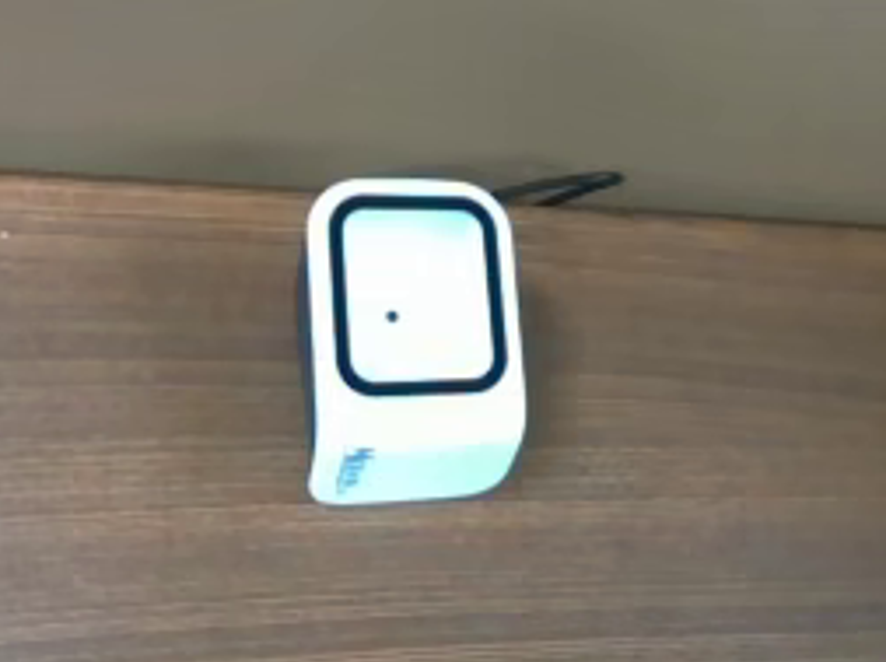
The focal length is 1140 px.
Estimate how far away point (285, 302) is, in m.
0.548
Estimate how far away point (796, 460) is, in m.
0.585
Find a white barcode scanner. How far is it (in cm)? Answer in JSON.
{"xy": [407, 313], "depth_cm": 47.4}
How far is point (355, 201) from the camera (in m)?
0.476
